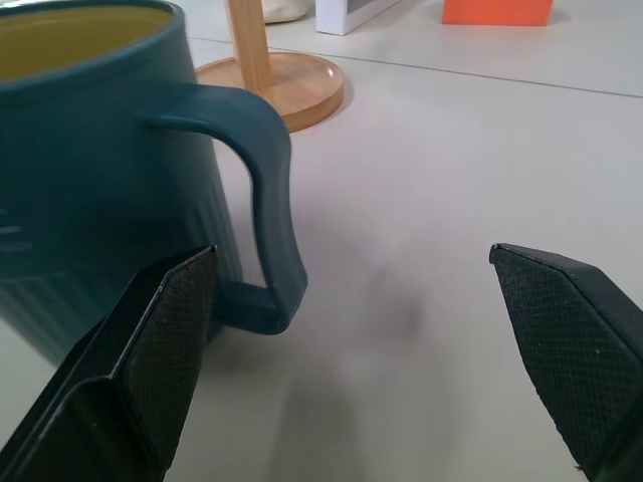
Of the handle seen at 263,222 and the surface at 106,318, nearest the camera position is the surface at 106,318.
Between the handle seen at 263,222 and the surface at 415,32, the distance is 392 millimetres.
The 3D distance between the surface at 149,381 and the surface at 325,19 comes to 423 millimetres.
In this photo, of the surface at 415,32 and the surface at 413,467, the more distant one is the surface at 415,32.
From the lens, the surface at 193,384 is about 78 millimetres away.
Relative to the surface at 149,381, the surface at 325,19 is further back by 340 millimetres.
